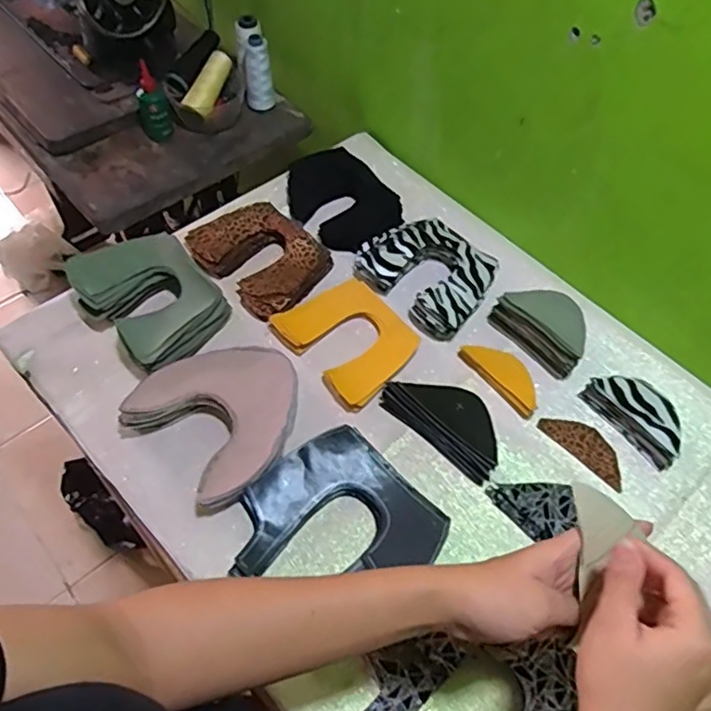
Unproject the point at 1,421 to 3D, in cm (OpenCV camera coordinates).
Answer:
(-88.9, 16.5, 151.6)

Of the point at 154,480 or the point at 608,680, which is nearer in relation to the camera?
the point at 608,680

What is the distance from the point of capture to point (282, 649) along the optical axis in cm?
37.3

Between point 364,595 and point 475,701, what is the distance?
245 mm

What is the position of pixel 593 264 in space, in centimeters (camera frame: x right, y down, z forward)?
(30.7, -11.8, 77.8)

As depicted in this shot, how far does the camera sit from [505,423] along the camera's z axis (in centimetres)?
69.4

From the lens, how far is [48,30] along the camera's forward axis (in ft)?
3.531

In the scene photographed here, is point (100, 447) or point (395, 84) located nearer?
point (100, 447)

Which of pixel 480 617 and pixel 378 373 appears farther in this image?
pixel 378 373

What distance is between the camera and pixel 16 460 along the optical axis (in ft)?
4.837

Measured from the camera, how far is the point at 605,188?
69.8 centimetres

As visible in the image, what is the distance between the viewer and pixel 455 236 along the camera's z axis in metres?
0.799

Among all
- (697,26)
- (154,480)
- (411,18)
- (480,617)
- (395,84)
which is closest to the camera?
(480,617)

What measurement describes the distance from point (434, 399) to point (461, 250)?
0.219 metres

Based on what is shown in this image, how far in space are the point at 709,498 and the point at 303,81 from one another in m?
0.866

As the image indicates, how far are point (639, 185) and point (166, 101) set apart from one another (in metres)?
0.683

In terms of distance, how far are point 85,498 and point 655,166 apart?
1.274m

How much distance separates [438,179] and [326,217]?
191 millimetres

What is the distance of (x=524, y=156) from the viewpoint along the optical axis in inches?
29.43

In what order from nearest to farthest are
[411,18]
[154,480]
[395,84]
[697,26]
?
1. [697,26]
2. [154,480]
3. [411,18]
4. [395,84]

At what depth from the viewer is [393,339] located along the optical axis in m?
0.736

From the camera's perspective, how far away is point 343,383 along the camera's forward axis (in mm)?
693

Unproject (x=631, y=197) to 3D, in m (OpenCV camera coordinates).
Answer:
(0.313, -0.179, 0.686)
